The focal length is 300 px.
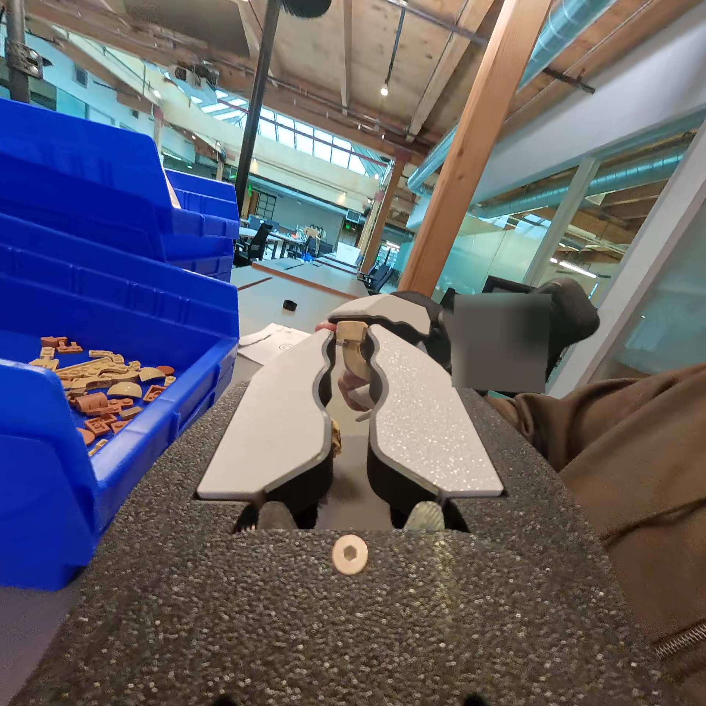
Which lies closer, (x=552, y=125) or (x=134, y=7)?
(x=134, y=7)

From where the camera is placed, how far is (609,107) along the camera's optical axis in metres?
2.434

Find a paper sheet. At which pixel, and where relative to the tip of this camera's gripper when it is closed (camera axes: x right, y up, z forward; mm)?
(275, 343), offset (-136, 6, 378)

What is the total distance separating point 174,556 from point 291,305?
3.510 ft

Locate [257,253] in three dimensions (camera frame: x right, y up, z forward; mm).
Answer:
(-1410, 1470, 4394)

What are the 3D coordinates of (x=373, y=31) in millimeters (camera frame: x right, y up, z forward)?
(236, 3798, 3494)

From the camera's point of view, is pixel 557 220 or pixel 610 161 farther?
pixel 610 161

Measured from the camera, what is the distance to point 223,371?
0.274m

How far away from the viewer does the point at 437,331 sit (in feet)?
0.746

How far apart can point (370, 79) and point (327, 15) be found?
1.181m

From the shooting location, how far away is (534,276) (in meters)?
2.783

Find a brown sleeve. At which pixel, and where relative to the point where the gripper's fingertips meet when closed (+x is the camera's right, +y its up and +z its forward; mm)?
(611, 458), offset (282, -125, 179)

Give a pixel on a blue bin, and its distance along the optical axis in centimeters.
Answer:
(164,420), 16.7 centimeters

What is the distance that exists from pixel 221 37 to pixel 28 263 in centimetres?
59.9

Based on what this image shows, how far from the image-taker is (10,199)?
0.859 feet

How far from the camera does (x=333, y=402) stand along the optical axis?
0.406 metres

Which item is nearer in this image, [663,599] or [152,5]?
[663,599]

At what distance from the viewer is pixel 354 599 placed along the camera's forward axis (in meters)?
0.045

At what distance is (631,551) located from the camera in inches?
9.90

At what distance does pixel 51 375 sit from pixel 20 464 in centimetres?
4.1
